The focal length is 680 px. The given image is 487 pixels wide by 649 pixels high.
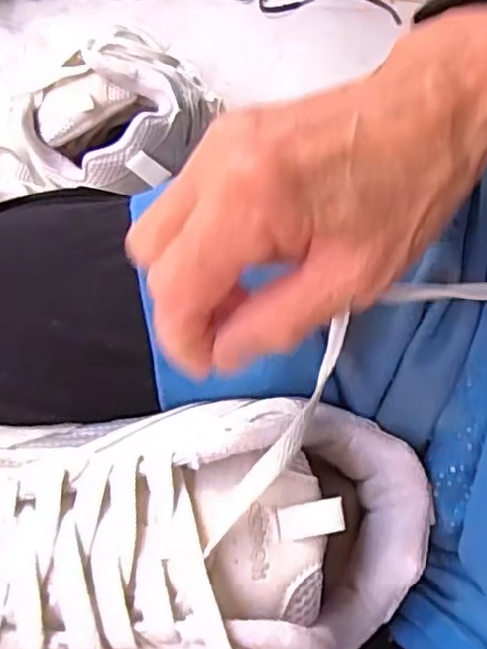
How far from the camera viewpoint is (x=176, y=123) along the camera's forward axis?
1.612 ft

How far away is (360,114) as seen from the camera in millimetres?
195

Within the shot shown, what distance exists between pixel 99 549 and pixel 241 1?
810mm

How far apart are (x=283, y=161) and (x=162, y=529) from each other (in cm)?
13.0

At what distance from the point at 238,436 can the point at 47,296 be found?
94mm

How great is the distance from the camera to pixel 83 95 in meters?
0.49

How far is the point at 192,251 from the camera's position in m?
0.19

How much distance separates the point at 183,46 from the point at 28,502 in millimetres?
755

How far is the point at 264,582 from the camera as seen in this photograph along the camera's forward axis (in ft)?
0.80

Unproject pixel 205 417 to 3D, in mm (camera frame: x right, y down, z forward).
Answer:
(-13, 33, 268)

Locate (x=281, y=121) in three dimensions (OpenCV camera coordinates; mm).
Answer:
(11, -60, 194)

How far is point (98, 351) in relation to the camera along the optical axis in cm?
27.4

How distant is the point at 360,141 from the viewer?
188 mm

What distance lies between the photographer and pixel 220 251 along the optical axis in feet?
0.63

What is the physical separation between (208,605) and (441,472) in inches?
4.60

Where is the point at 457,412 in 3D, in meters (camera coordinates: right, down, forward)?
(0.092, 0.036, 0.293)

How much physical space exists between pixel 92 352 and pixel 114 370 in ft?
0.04

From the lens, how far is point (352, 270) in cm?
20.1
